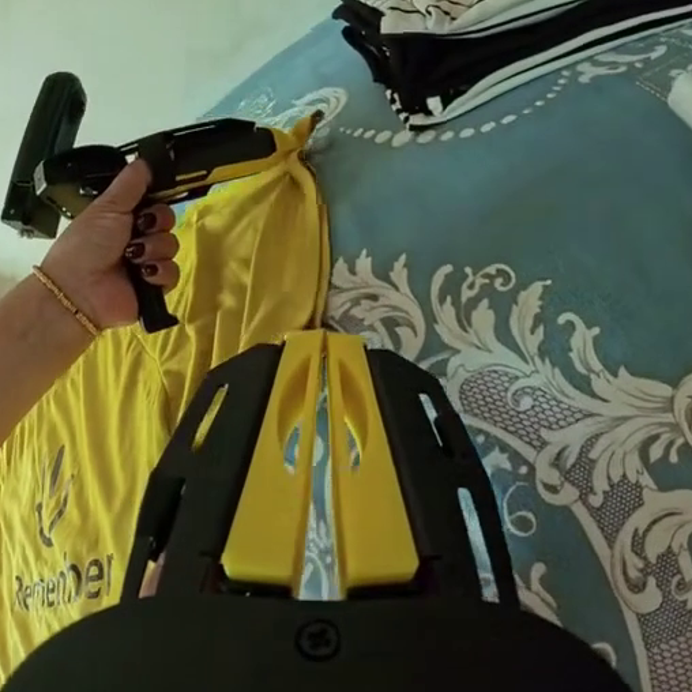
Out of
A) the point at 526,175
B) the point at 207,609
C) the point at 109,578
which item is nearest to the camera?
the point at 207,609

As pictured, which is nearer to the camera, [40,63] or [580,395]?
[580,395]

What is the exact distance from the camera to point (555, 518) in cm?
15.1

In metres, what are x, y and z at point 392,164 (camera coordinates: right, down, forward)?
(0.043, -0.160, 0.316)

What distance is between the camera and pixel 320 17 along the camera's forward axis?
64.2cm

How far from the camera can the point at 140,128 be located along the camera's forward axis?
0.746 meters

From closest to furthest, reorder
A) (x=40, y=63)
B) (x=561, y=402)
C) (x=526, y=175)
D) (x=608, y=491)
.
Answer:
(x=608, y=491) → (x=561, y=402) → (x=526, y=175) → (x=40, y=63)

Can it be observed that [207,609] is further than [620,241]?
No

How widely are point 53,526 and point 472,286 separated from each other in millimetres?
551

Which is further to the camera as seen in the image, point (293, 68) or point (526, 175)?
point (293, 68)

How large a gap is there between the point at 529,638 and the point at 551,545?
12.9 centimetres

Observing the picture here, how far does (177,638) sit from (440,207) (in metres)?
0.281

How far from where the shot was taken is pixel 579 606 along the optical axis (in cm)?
12.7

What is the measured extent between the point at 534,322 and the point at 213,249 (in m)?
0.334

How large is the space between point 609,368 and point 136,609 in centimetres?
20.5

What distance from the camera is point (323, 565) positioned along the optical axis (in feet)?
0.649

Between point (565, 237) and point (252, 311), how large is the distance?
0.778 ft

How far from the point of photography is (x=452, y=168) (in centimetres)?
27.5

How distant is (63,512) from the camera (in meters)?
0.375

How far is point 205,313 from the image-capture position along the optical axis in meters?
0.356

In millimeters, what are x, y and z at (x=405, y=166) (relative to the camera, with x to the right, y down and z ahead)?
(52, -153, 306)

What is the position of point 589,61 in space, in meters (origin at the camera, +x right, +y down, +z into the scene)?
(0.219, -0.247, 0.242)

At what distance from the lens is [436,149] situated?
29.5 centimetres
